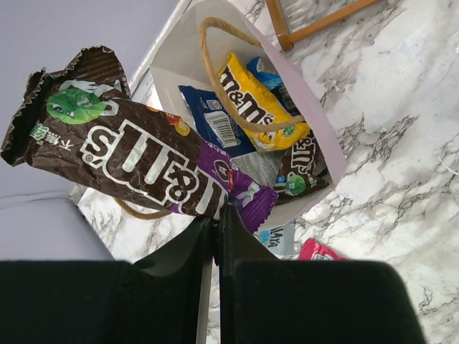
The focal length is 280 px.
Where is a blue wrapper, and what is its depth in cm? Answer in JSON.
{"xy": [216, 127], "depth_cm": 26.3}
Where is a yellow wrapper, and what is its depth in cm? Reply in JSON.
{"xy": [259, 107], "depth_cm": 27.9}
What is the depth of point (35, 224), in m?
0.550
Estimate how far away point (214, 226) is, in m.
0.115
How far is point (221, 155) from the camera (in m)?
0.134
